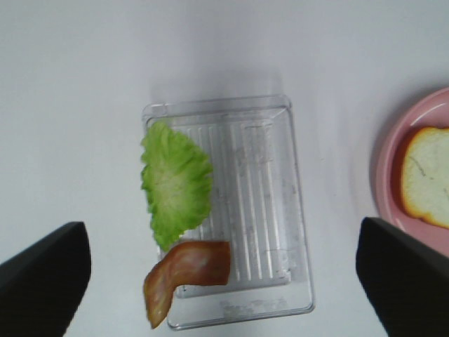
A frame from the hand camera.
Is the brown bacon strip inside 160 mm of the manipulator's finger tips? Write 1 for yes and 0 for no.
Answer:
0
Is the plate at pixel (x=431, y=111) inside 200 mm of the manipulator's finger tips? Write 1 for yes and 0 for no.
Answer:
0
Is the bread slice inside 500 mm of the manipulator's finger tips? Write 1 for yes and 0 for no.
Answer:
1
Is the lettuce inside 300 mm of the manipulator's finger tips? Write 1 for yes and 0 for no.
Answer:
1
